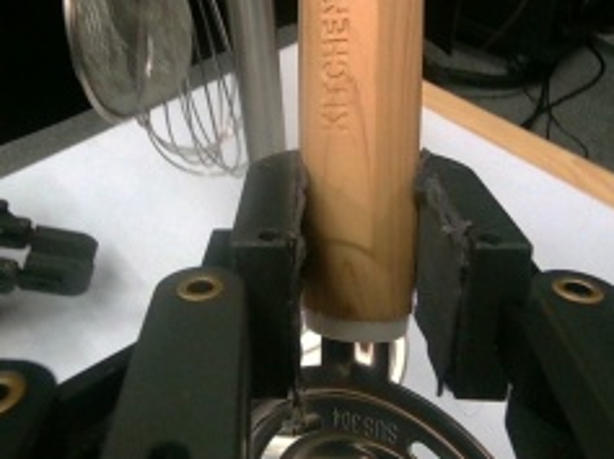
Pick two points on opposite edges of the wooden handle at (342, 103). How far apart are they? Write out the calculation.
Real size ≈ 2.0 cm
Edge pixels: (301, 103), (418, 103)
Size in the image = 418 - 301 = 117 px
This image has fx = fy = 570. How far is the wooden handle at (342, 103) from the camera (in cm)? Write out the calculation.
Distance from the camera = focal length * real size / size in the image = 570 * 2.0 / 117 = 9.7 cm
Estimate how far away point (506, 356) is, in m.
0.074
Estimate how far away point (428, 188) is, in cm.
9.2
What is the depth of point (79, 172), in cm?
49.4
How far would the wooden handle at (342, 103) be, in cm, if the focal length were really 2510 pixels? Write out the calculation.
Distance from the camera = focal length * real size / size in the image = 2510 * 2.0 / 117 = 42.9 cm
